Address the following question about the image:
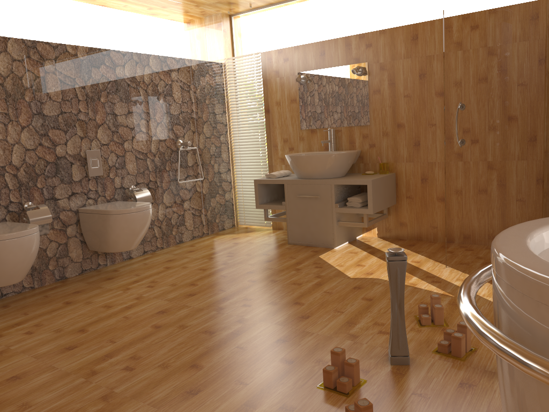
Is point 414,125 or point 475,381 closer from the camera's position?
point 475,381

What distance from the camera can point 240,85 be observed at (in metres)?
4.81

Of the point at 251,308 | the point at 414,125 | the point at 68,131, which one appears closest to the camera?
the point at 251,308

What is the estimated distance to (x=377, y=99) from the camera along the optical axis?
4017 millimetres

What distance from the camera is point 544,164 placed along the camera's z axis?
2.29 meters

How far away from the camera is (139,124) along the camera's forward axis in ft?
13.2

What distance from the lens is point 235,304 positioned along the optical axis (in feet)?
9.11

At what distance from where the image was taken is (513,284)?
0.92m

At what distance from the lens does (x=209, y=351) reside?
2.19 meters

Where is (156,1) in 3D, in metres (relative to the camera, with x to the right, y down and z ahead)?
(-1.02, -1.77, 4.12)

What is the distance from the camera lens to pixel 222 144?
4883 mm

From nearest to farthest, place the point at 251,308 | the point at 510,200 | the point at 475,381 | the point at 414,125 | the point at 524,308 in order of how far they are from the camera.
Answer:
1. the point at 524,308
2. the point at 475,381
3. the point at 251,308
4. the point at 510,200
5. the point at 414,125

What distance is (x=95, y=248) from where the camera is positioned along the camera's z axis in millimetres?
3593

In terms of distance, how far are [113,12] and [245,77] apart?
1431 millimetres

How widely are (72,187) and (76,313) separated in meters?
1.11

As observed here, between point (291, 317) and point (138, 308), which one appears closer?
point (291, 317)

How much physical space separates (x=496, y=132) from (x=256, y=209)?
2.56m

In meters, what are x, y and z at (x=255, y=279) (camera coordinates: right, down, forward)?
(-0.13, 0.50, 3.23)

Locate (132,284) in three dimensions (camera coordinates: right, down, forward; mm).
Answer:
(-984, 545, 3298)

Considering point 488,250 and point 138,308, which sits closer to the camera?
point 138,308

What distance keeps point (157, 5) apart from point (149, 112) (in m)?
0.94

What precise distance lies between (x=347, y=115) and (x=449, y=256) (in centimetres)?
163

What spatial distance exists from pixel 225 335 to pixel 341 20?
308 cm
